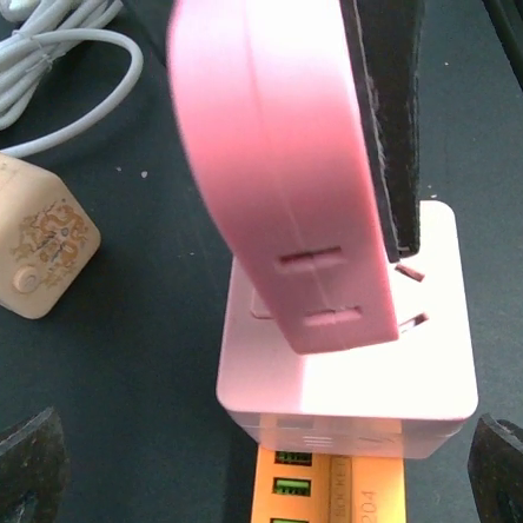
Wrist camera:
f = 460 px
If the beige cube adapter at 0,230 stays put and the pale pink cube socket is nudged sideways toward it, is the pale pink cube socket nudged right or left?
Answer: left
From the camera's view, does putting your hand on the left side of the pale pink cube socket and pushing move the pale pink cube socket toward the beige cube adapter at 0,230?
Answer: no
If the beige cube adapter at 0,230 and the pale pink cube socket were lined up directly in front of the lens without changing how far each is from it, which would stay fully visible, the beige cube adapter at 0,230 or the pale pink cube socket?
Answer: the pale pink cube socket
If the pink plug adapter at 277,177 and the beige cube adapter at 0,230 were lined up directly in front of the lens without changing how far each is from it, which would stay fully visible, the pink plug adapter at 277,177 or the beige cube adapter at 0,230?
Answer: the pink plug adapter
